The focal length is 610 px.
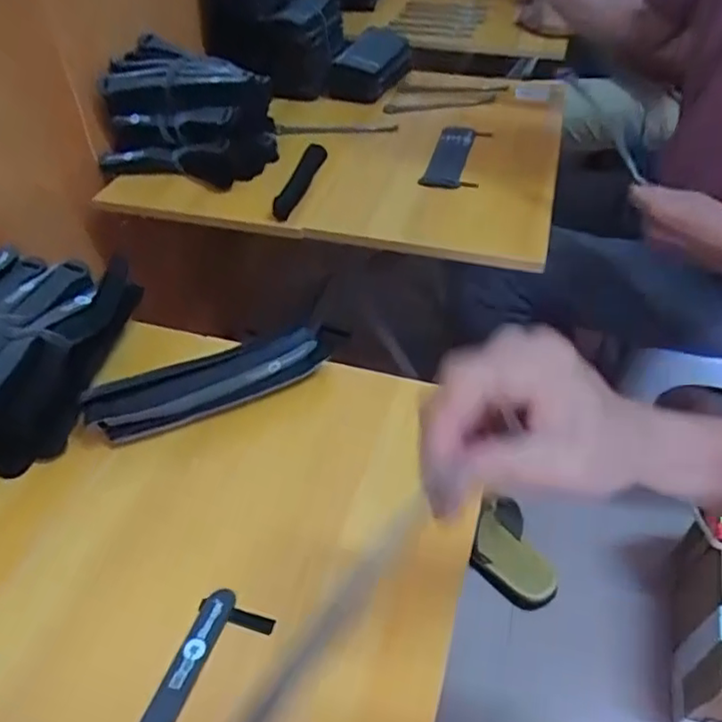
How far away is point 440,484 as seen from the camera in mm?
225

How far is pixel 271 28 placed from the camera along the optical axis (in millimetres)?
1026

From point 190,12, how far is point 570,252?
0.77 metres

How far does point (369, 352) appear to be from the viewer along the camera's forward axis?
1385 mm

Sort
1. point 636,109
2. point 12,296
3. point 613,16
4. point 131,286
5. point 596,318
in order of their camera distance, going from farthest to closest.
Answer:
point 636,109
point 613,16
point 596,318
point 131,286
point 12,296

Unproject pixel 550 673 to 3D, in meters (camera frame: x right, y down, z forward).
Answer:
(0.269, 0.442, 0.863)

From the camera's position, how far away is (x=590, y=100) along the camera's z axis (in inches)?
48.25

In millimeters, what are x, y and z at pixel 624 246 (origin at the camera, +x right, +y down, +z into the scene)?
(356, -155, 823)

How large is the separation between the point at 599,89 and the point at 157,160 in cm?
89.4

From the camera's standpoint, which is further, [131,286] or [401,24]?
[401,24]

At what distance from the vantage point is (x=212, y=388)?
521 millimetres

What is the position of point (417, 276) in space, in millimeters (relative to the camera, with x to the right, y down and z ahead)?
(81, -122, 879)

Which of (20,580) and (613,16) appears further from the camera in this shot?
(613,16)

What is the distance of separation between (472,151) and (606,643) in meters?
0.76

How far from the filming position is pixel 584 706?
33.30 inches

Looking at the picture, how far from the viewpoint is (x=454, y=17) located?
1.32 m

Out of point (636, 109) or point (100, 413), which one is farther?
point (636, 109)

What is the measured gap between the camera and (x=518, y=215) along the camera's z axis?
85.9cm

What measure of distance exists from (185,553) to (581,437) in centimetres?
37.2

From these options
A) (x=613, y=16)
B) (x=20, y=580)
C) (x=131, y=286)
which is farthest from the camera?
(x=613, y=16)

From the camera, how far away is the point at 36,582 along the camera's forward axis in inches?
18.83

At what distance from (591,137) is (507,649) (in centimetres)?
101.6

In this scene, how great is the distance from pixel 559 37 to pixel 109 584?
128.0 centimetres
